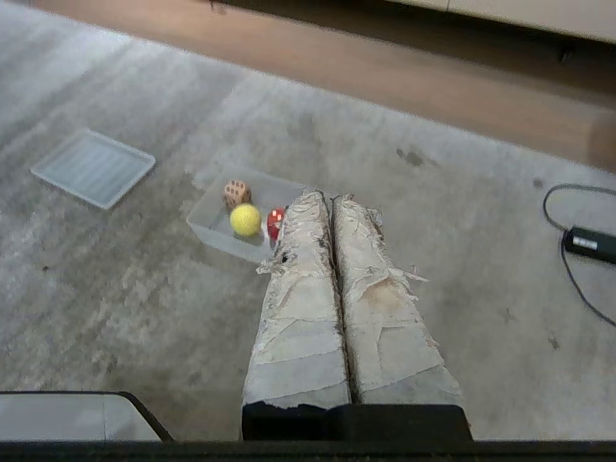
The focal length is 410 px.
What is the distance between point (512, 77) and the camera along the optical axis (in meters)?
1.20

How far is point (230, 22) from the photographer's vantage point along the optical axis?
1435 millimetres

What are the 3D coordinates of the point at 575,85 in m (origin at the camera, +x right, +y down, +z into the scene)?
(0.740, -0.403, 1.171)

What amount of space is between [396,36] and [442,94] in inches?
12.62

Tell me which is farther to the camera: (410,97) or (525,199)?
(410,97)

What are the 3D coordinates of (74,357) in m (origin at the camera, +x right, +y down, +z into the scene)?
(-0.424, 0.230, 0.732)

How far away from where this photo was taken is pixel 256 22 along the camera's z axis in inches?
56.45

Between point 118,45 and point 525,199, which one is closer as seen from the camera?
point 525,199

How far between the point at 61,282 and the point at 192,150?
43.2 centimetres

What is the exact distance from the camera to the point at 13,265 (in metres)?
0.85

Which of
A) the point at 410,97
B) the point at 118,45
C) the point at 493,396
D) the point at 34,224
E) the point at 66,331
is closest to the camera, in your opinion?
the point at 493,396

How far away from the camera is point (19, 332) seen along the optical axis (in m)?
0.76

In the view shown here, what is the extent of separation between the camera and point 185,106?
115.2 cm

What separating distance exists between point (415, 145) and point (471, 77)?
1.154 ft

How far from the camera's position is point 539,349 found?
0.73 m

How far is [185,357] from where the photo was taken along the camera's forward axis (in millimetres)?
729

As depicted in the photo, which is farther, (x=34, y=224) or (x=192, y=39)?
(x=192, y=39)

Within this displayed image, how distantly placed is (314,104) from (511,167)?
0.52 m

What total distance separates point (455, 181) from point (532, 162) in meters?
0.20

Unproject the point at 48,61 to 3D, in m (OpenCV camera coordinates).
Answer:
(-0.849, -0.552, 1.316)

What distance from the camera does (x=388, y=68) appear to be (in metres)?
1.24

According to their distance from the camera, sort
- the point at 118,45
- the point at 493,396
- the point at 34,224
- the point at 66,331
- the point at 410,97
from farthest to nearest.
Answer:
the point at 118,45 → the point at 410,97 → the point at 34,224 → the point at 66,331 → the point at 493,396

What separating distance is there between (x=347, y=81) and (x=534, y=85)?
51.9cm
